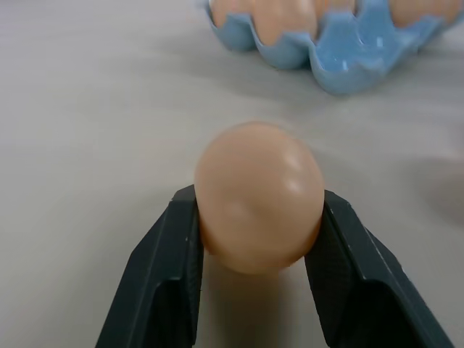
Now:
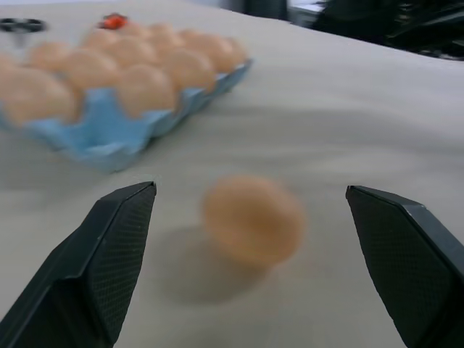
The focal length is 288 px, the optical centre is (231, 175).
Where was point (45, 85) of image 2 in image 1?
out of view
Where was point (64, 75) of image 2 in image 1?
out of view
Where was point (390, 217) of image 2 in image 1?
on the gripper
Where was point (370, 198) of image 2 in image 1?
on the gripper
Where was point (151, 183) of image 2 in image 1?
on the gripper
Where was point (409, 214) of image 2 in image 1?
on the gripper
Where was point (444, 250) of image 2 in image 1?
on the gripper
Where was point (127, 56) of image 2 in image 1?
out of view
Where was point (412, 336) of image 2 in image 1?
on the gripper
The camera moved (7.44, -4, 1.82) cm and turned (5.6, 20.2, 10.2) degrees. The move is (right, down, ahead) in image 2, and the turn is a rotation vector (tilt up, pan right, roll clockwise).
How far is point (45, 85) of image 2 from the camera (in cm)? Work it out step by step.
In image 1: out of view, so can't triangulate
Depth by eye ≈ 17.9 cm
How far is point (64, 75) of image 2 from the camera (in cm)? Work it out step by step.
In image 1: out of view, so can't triangulate
Depth by eye ≈ 19.6 cm
